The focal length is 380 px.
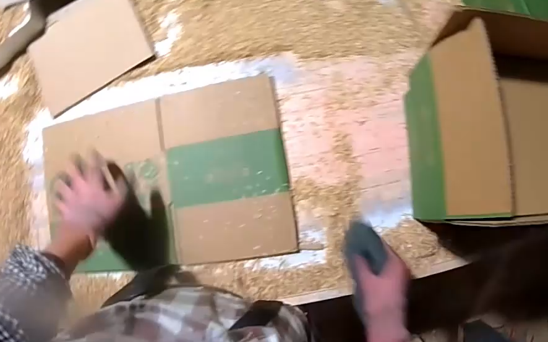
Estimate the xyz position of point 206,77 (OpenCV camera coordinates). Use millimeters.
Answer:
(-104, -149, 583)

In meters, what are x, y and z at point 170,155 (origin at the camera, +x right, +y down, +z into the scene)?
(-0.160, -0.024, 0.577)

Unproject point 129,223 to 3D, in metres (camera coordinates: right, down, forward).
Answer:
(-0.491, 0.180, 1.222)

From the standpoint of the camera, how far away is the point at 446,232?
0.536 m

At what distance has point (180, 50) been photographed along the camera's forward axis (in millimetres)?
589

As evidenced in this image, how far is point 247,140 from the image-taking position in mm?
564

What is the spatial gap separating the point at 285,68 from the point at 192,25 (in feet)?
0.573

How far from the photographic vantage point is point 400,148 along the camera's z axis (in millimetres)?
549

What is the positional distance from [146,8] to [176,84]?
161 mm

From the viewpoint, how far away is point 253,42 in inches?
22.84

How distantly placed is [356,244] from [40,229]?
0.540m

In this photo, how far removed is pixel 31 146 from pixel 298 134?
0.487 metres

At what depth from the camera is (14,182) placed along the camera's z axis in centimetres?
59.0

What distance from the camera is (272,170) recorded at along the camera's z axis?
1.830ft

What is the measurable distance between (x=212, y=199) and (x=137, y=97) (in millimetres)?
212

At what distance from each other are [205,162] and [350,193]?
223 millimetres

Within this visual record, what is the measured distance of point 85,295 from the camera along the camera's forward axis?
0.566 m

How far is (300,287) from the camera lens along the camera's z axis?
0.544m
